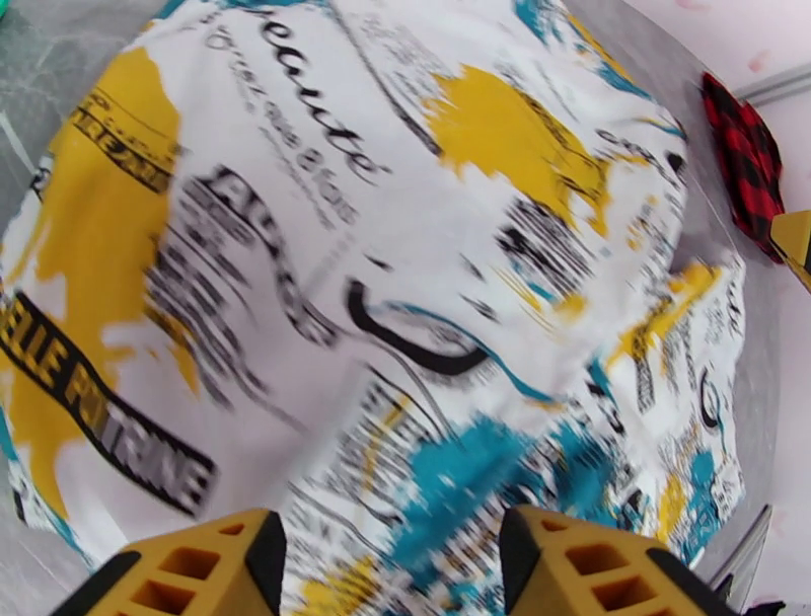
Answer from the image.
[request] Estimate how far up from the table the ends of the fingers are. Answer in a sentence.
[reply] I'd estimate 0.085 meters.
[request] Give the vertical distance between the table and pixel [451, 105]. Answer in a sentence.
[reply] It's 0.000 meters up.
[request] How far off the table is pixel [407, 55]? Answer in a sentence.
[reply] Its height is 0.000 meters.
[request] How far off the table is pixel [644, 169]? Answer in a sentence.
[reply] Its height is 0.023 meters.
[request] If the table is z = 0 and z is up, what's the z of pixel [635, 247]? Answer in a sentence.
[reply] Its height is 0.019 meters.
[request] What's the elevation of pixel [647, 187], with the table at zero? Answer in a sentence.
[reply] It's 0.025 meters up.
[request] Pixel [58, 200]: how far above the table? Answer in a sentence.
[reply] Its height is 0.038 meters.
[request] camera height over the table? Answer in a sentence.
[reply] It's 0.170 meters up.
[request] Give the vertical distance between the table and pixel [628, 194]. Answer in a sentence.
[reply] Its height is 0.016 meters.
